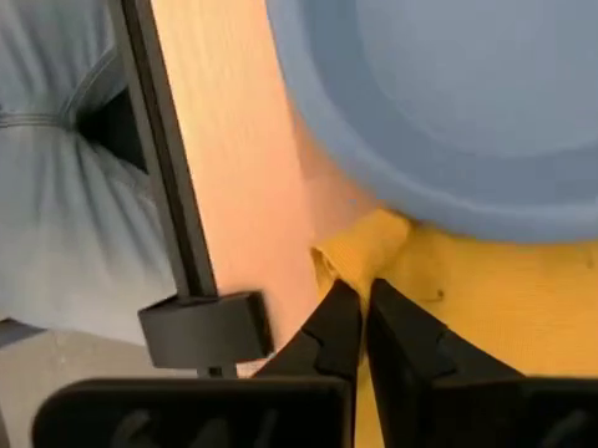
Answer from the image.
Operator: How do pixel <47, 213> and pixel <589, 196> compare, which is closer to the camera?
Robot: pixel <589, 196>
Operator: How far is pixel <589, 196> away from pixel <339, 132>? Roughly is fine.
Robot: 62 millimetres
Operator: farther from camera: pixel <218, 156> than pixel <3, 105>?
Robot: no
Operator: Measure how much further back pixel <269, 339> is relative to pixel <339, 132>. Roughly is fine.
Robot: 49 millimetres
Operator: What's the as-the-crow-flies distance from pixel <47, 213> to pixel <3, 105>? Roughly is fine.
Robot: 126 millimetres
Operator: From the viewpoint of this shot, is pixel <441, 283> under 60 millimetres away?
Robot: no
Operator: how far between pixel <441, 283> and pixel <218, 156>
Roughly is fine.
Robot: 89 millimetres
